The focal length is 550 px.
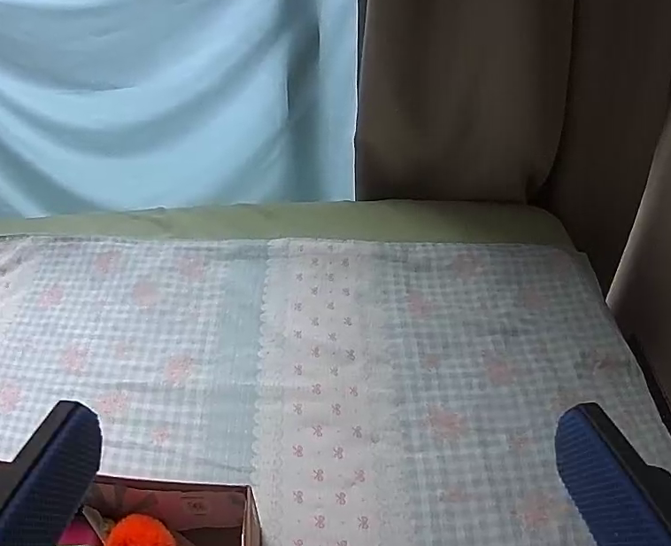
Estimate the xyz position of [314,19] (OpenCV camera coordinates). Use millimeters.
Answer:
(-40, -503, 996)

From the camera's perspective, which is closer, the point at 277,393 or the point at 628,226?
the point at 277,393

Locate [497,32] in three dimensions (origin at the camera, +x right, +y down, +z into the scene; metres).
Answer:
(0.259, -0.379, 0.776)

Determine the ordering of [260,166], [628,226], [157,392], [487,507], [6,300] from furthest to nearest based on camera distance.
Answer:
1. [260,166]
2. [628,226]
3. [6,300]
4. [157,392]
5. [487,507]

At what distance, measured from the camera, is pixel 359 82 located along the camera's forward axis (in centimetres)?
89.8

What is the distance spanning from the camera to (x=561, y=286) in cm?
81.6

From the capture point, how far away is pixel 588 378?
2.239 ft

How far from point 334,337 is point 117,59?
75.0cm

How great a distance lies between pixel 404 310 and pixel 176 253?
0.393 metres

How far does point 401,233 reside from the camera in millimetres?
928

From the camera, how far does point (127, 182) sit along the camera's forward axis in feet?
3.970

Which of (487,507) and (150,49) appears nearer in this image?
(487,507)

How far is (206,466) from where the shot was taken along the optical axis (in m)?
0.613

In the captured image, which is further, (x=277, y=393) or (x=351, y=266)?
(x=351, y=266)

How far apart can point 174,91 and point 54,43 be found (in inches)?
11.68

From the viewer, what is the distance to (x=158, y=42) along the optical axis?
1.001 metres

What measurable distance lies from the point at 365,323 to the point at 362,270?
0.357 feet

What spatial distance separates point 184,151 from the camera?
1.170 m

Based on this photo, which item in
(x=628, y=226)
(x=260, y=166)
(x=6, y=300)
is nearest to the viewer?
(x=6, y=300)

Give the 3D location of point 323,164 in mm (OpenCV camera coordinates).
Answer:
(-27, -246, 1219)

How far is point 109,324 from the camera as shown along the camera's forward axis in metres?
0.782

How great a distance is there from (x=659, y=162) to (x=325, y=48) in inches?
27.35

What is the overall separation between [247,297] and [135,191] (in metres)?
0.582
